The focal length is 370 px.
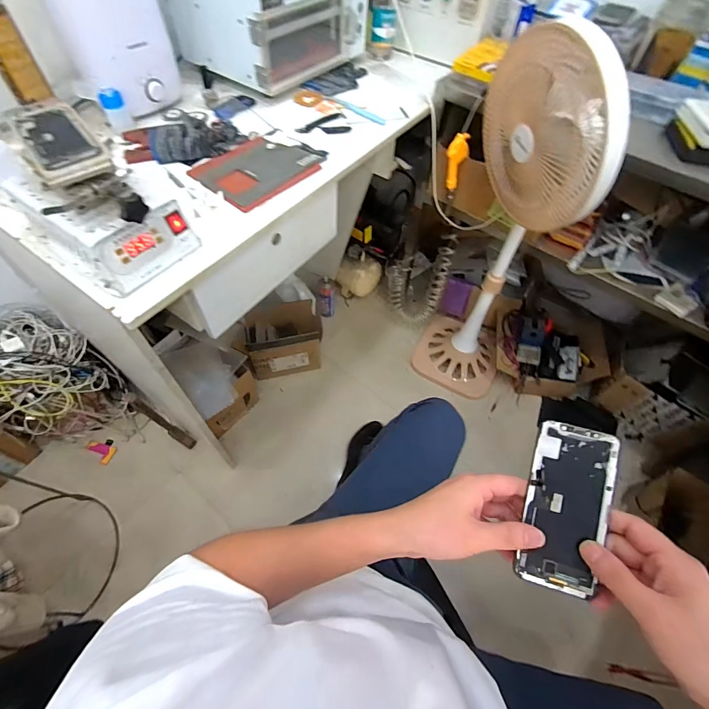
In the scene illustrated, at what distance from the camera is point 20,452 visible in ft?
3.47

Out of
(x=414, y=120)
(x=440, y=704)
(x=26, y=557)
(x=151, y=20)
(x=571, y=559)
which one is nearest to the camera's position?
(x=440, y=704)

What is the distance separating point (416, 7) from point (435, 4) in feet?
0.18

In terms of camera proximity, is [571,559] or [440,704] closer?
[440,704]

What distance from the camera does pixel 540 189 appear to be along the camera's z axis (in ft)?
2.29

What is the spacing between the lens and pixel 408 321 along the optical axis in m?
1.41

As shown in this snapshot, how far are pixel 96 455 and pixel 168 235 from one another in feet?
3.07

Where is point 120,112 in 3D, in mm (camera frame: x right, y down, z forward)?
(-471, -488, 749)

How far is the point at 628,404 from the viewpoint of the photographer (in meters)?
1.19

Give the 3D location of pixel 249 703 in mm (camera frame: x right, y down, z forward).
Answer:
(-52, 172, 183)

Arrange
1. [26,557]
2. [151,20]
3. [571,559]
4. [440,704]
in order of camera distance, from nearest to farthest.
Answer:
1. [440,704]
2. [571,559]
3. [151,20]
4. [26,557]

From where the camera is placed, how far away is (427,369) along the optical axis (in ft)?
4.42

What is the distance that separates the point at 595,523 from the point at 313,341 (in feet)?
3.23

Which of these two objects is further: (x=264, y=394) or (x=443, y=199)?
(x=264, y=394)

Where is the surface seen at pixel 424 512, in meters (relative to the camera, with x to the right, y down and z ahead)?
(0.061, 0.138, 0.325)

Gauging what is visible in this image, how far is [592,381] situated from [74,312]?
5.450 ft

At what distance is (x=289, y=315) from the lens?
125.4cm

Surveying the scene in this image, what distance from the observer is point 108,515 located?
3.320 feet

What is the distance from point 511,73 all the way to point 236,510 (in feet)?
4.23

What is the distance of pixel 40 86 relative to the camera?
70.1 centimetres

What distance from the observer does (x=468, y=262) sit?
1.42m

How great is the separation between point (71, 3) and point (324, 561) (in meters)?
0.97

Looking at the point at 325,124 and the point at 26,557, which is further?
the point at 26,557
